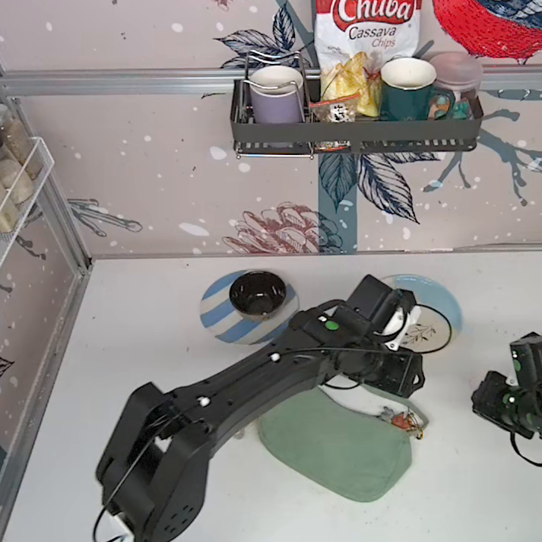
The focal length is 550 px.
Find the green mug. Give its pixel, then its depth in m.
(410, 88), 0.807 m
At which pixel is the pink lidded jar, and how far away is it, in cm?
(460, 74), 86.0 cm
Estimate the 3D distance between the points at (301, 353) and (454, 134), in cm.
50.3
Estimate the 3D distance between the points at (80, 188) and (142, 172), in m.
0.14
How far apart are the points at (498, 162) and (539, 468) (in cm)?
66.4
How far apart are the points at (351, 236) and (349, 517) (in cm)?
62.7
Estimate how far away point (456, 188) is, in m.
1.20
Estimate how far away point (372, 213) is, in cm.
122.6
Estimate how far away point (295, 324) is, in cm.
64.1
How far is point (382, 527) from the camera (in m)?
0.86
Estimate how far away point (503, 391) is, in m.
0.79
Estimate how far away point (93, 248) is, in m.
1.26
